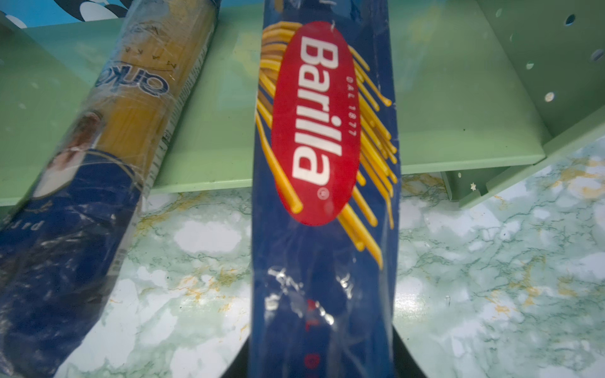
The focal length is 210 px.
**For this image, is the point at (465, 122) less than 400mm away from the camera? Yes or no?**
Yes

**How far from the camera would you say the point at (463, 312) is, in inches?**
8.6in

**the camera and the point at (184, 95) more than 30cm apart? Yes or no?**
No

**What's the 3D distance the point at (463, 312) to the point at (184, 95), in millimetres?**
323mm

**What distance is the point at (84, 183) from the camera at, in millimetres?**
115mm

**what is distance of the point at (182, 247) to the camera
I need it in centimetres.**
25.9cm

